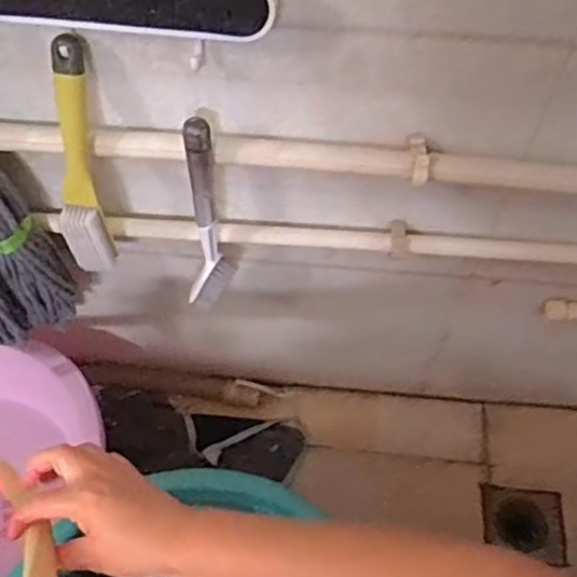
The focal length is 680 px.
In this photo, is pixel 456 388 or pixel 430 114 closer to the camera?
pixel 430 114

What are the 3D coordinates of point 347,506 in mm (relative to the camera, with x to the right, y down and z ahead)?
(87, 322, 987)

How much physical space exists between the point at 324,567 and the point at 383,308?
49.4 cm

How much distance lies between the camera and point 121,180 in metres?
0.71

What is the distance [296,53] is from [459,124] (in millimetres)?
168

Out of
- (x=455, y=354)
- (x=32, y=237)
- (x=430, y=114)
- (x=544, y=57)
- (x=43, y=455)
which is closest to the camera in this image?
(x=43, y=455)

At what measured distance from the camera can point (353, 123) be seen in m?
0.62

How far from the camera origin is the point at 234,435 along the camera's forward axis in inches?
38.16

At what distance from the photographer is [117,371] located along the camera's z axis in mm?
974

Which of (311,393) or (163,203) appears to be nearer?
(163,203)

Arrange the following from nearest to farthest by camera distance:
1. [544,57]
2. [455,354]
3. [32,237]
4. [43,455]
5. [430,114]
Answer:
[43,455]
[544,57]
[430,114]
[32,237]
[455,354]

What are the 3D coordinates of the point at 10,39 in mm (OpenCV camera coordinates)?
(-232, -206, 571)

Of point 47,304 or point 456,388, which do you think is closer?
point 47,304

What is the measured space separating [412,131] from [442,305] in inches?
11.63

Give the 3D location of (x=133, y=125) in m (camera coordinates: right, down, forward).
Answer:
(-0.143, -0.148, 0.627)

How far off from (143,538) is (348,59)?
1.306 ft

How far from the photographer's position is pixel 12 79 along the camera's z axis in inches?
23.70

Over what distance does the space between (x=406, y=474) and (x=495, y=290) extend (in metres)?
0.32

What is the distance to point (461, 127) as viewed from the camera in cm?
62.9

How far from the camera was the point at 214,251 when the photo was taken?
69.5 cm

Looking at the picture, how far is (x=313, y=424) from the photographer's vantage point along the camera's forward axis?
993mm

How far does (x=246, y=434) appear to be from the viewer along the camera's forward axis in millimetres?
973

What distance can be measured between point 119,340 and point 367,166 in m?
0.52
